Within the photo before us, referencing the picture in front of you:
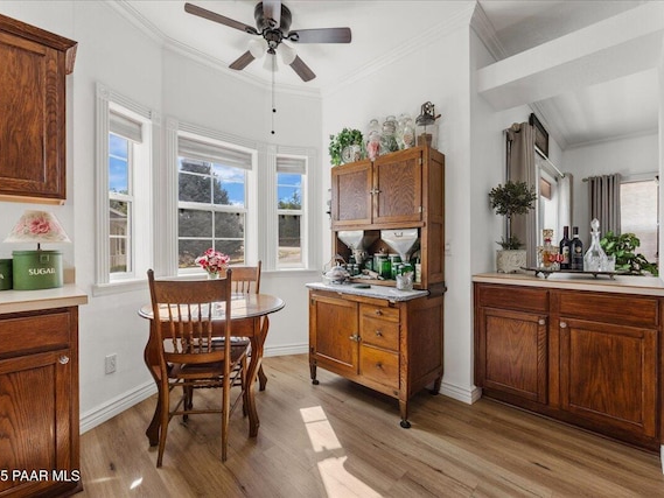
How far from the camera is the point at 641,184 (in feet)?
16.7

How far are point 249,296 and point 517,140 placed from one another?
2950mm

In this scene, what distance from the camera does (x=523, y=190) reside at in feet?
8.50

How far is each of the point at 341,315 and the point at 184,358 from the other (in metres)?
1.20

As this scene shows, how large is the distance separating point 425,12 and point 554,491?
10.5 ft

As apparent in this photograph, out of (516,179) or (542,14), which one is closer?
(542,14)

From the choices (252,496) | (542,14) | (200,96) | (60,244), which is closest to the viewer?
(252,496)

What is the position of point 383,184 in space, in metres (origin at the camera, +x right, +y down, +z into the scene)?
(0.43, -0.54, 2.68)

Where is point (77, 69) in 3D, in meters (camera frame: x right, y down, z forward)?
(-1.69, -1.20, 2.15)

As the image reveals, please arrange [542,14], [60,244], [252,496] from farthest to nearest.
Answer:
1. [542,14]
2. [60,244]
3. [252,496]

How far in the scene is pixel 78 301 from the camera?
1.55 metres

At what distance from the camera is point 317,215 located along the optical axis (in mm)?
3759

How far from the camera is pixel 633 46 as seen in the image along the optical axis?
1993 mm

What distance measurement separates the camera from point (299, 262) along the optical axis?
379 centimetres

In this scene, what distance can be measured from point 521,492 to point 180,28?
12.9ft

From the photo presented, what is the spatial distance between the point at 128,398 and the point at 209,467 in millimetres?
1096

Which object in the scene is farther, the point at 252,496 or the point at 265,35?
the point at 265,35

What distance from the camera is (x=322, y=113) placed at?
3.76m

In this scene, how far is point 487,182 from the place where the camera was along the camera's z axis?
274 centimetres

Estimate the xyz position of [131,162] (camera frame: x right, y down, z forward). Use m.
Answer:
(-1.71, -0.74, 2.75)

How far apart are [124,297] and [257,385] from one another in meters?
1.29

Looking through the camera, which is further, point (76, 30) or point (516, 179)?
point (516, 179)

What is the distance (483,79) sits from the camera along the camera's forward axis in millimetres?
2540
